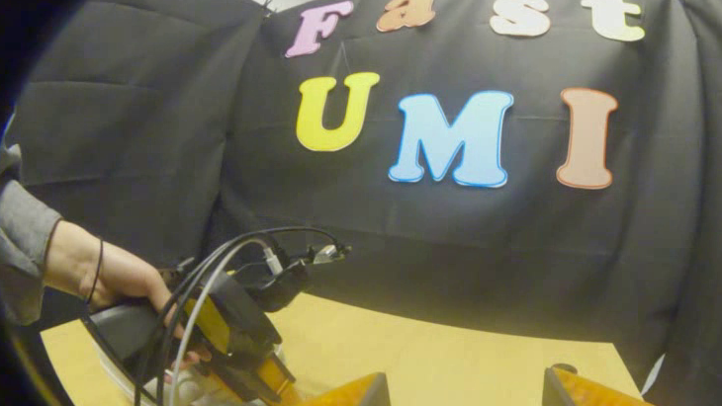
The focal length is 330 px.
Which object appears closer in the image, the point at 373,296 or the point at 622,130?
the point at 622,130

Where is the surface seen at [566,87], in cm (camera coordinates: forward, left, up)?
(68.5, -52.6, 38.6)

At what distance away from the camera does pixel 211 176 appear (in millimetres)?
1337

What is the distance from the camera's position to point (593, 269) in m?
0.63

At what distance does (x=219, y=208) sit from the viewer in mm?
1345

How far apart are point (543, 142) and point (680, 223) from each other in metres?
0.45

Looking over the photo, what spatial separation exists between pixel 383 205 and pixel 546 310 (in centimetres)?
57.9

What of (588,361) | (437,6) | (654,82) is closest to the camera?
(588,361)

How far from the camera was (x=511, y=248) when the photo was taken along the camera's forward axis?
0.75 metres

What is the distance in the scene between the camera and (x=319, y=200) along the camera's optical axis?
105.9 centimetres

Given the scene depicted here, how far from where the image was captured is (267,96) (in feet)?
4.11

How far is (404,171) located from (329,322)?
512mm

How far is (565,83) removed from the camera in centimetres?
68.6

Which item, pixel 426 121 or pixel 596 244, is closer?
pixel 596 244

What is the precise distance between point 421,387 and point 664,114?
0.95 metres

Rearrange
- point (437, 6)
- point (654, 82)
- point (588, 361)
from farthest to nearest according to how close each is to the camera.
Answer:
point (437, 6) → point (654, 82) → point (588, 361)

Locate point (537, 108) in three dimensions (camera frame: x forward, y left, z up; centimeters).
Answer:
(72.5, -45.1, 30.8)

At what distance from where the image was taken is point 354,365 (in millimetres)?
522

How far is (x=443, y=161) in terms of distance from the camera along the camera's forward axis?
0.85m

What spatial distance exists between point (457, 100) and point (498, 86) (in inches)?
5.07

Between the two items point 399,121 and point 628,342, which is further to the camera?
point 399,121

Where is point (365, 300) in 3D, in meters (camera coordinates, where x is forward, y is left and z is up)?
(0.951, -0.002, -0.342)

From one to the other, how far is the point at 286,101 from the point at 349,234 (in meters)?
0.66
